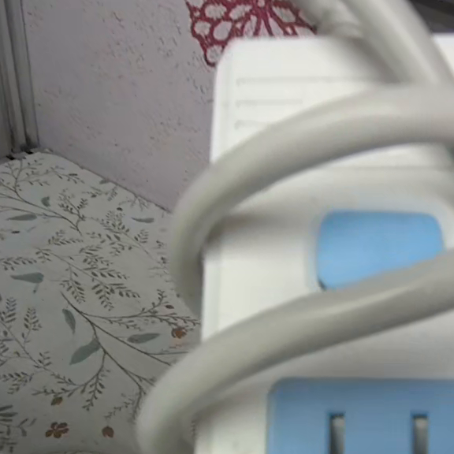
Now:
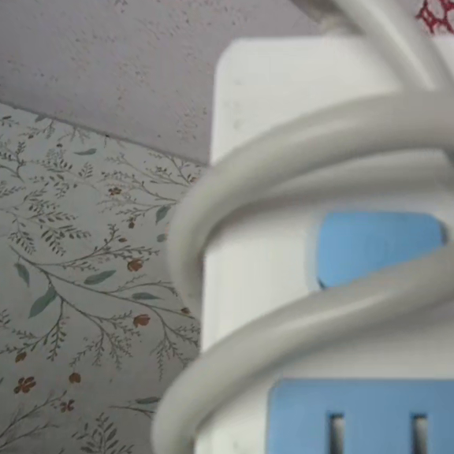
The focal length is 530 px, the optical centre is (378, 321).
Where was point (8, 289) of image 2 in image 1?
[53, 332]
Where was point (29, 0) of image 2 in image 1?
[127, 82]
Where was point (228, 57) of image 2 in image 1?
moved
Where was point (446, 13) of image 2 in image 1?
out of view
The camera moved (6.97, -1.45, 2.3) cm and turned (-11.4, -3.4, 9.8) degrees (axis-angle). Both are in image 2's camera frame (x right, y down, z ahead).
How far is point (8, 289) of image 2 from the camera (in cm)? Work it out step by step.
In image 1: (53, 332)
Lens distortion: small
Without the rotation = (53, 332) rotated by (11.4, 3.4, -9.8) degrees = (91, 279)
Disparity in x = 91 - 8 = 83 px
Pixels from centre = 91 - 378 = -287 px
Depth = (focal length * move right - pixels from centre * move ahead) / disparity = (530 * 6.97 - (-287) * 2.3) / 83 = (3694.1 - (-660.1)) / 83 = 4354.2 / 83 = 52.5 cm
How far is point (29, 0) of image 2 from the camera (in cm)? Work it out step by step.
In image 1: (127, 82)
Lens distortion: small, but non-square pixels can throw off triangulation
Estimated depth ≈ 64.1 cm
